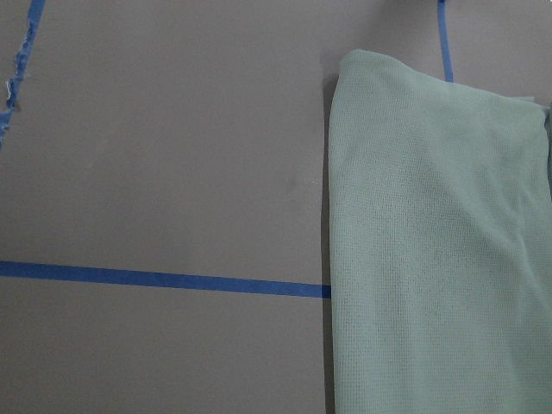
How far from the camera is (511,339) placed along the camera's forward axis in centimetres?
33.8

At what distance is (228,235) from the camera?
30.8 centimetres

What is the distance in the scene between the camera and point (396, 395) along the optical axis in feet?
0.974

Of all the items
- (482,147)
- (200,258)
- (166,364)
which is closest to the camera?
(166,364)

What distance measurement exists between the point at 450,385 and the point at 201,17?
1.239 ft

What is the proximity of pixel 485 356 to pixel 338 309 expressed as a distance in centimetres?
13.1

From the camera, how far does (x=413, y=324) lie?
1.044ft

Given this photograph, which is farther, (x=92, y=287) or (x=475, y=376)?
(x=475, y=376)

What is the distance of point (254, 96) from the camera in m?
0.354

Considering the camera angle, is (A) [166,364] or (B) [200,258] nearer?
(A) [166,364]

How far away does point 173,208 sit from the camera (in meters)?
0.304

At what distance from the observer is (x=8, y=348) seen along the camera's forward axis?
24.9cm

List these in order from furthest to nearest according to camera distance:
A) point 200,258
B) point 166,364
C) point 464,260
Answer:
point 464,260 → point 200,258 → point 166,364

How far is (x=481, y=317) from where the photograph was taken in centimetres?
33.7

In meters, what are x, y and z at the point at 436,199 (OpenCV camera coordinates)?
(0.146, -0.009, 0.365)

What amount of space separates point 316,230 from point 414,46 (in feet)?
0.800

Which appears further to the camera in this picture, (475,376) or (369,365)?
(475,376)

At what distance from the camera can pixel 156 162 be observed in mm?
312

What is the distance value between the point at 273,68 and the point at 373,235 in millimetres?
177

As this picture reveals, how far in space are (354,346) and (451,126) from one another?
239mm

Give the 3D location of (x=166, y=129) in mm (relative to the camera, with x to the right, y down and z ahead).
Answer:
(-88, -64, 323)

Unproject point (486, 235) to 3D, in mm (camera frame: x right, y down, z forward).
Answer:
(191, 23, 365)

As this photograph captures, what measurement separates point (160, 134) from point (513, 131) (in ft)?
1.167
